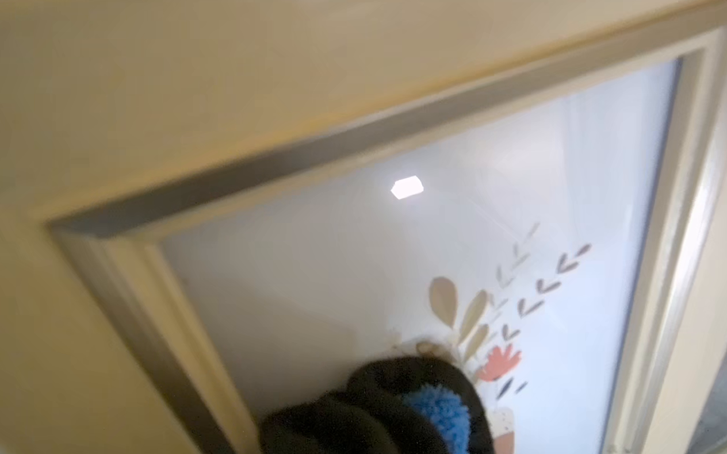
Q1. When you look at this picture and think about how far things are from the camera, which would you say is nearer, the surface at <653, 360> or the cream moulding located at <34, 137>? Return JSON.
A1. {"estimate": "cream moulding located at <34, 137>"}

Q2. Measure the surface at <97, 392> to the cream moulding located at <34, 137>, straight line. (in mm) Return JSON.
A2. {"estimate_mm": 36}

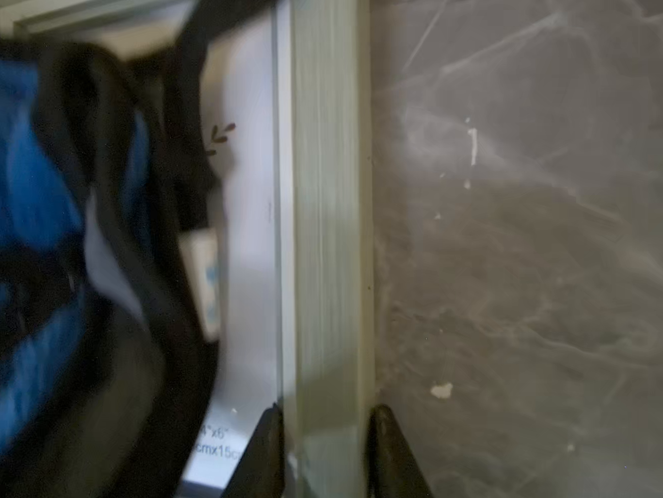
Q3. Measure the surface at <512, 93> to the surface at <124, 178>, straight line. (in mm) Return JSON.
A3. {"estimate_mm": 97}

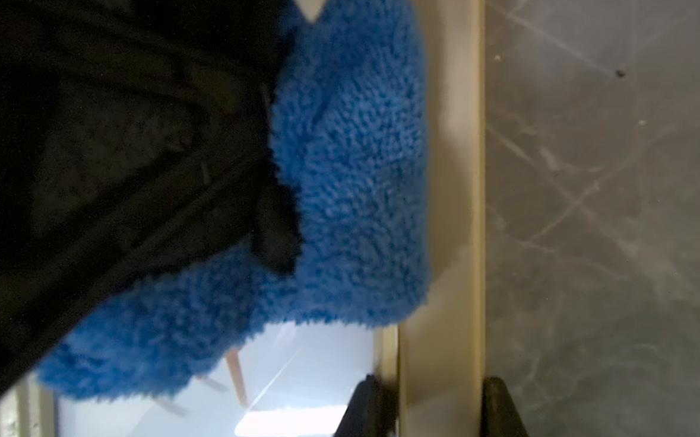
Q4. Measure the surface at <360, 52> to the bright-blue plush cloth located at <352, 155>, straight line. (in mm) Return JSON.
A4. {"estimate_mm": 17}

